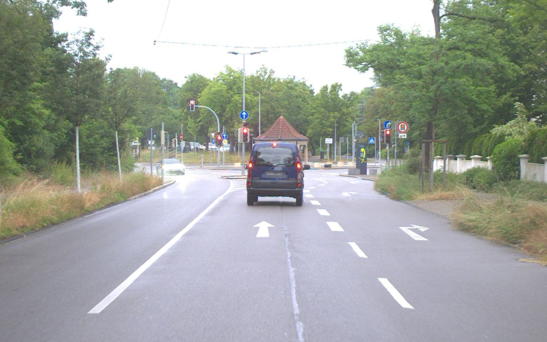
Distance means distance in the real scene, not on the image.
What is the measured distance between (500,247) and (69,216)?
11.3 metres

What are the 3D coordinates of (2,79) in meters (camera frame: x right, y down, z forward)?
(-5.42, -1.82, 24.08)

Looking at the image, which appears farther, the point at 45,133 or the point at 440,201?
the point at 45,133

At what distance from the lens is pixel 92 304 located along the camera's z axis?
1292 cm

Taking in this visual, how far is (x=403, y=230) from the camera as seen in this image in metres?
26.0

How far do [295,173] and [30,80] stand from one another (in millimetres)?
10879

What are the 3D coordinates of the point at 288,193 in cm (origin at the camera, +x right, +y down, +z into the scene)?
(41, 62, 3377)

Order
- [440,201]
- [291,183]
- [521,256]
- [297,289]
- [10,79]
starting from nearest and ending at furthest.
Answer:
[297,289] < [521,256] < [10,79] < [291,183] < [440,201]

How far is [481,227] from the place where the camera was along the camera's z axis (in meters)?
24.3

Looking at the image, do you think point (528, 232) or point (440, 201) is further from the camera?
point (440, 201)

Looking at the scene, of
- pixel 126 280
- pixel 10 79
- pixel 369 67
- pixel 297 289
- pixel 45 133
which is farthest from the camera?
pixel 45 133

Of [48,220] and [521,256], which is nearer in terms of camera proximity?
[521,256]

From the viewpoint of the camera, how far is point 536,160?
149 ft

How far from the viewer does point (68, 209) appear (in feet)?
95.1

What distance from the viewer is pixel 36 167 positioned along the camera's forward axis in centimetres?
5291

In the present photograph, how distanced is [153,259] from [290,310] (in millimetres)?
6316

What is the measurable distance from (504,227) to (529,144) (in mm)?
25702

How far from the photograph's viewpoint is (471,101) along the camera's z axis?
42.0 m

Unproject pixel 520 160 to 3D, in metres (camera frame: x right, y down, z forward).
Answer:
(9.51, -0.41, 46.09)

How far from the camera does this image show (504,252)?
69.1ft

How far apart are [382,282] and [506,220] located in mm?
9306

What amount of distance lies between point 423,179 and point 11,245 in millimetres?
27594

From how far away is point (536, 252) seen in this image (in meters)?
19.4
